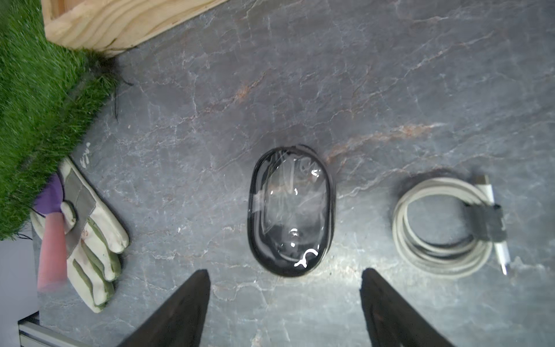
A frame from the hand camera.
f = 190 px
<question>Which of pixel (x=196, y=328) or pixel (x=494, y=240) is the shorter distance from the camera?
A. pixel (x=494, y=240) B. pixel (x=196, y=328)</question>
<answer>B</answer>
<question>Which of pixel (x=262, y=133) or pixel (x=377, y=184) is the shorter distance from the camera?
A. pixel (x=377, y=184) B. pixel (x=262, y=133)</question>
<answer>A</answer>
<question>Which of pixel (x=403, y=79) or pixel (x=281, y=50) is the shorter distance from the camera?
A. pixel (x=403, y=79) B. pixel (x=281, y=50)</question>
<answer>A</answer>
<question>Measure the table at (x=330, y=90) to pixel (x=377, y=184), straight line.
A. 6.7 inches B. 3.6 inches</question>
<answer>B</answer>
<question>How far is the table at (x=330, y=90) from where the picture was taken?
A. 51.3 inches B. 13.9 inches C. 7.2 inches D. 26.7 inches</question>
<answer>C</answer>
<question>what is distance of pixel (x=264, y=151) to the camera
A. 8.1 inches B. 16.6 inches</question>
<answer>A</answer>
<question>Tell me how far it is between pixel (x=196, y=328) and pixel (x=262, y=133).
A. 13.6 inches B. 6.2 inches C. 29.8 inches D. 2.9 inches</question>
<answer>B</answer>
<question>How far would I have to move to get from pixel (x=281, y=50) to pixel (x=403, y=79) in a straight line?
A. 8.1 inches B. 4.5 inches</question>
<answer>B</answer>
